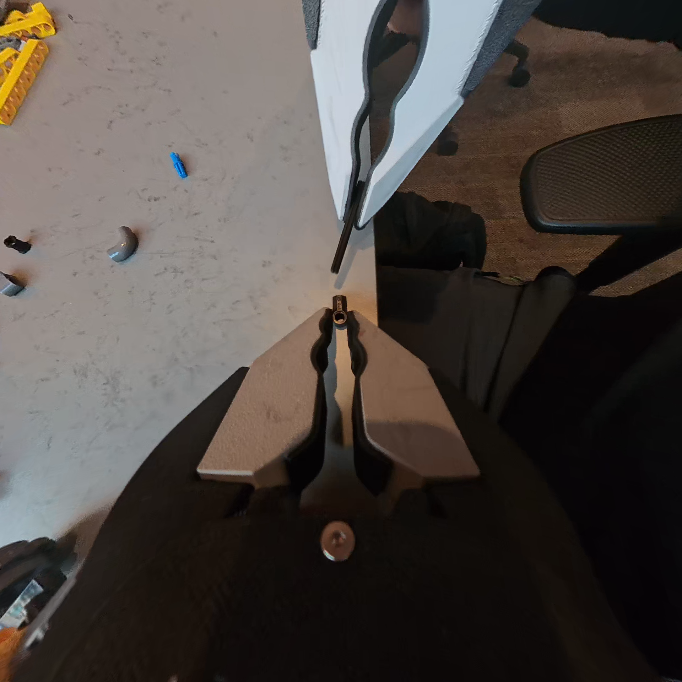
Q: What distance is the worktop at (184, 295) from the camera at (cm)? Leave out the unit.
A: 16.2
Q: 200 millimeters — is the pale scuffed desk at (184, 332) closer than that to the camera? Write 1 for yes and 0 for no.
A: 1
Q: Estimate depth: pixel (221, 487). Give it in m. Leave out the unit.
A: 0.062
